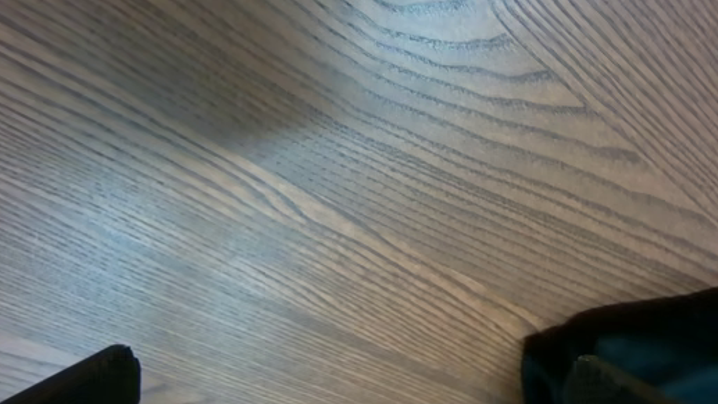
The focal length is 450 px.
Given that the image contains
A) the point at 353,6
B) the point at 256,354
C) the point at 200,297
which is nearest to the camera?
the point at 353,6

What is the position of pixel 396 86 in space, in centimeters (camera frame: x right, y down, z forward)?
(1.8, -5.6, 22.2)

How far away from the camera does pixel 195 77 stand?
20.4 centimetres

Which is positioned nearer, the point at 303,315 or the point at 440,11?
the point at 440,11

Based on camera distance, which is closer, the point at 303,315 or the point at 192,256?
the point at 192,256

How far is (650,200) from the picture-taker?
282mm

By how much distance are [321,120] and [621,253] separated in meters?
0.221

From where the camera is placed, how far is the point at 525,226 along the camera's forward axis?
0.275 meters

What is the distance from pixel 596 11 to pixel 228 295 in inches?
9.67

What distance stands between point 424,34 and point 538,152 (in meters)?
0.095

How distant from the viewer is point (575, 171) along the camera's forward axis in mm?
263

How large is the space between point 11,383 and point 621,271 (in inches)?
15.58

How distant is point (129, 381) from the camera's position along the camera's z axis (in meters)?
0.092

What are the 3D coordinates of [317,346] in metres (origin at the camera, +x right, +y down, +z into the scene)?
(-0.027, 0.094, 0.292)

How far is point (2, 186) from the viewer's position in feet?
0.693

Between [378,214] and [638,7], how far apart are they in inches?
6.56

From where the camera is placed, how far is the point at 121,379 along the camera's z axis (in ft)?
0.289

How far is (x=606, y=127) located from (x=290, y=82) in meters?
0.175

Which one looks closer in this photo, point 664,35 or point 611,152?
point 664,35

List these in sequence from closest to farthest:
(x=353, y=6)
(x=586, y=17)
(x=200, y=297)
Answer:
(x=353, y=6)
(x=586, y=17)
(x=200, y=297)

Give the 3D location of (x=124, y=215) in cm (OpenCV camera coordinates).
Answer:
(-12.0, 0.7, 22.9)

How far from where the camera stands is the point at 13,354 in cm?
25.6

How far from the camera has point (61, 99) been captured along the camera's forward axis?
0.199m
